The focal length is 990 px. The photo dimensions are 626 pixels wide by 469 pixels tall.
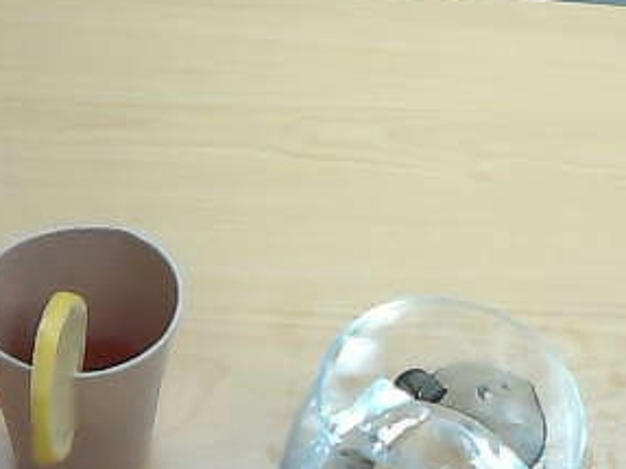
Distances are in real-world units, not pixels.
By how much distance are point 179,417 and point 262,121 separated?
22.3cm

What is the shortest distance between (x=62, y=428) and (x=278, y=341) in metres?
0.16

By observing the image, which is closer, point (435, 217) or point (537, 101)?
point (435, 217)

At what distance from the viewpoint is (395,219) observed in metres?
0.57

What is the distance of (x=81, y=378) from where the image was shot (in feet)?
1.18

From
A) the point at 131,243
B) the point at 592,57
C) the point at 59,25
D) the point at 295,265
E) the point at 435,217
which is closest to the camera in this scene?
the point at 131,243

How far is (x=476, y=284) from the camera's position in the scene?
0.54m

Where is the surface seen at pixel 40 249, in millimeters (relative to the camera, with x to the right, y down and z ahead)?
(-105, 5, 410)

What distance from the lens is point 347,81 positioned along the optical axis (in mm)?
666

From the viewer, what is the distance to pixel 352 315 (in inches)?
20.30

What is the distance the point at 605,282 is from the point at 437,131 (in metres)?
0.15

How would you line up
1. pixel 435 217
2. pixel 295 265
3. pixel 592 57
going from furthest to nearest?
pixel 592 57 > pixel 435 217 > pixel 295 265

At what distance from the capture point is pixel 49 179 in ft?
1.85

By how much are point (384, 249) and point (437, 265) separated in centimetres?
3.0

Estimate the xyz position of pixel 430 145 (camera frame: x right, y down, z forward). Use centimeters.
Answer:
(7.4, -5.7, 62.6)

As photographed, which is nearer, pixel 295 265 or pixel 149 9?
pixel 295 265

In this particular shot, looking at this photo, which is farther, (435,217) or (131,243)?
(435,217)

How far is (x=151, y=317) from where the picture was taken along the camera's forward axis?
42.2cm

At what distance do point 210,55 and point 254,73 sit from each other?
33 mm

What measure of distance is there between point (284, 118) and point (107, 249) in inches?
9.19

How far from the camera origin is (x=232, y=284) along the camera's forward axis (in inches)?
20.60

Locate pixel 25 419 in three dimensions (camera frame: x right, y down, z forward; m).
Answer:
(-0.102, 0.066, 0.386)

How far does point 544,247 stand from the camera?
569mm
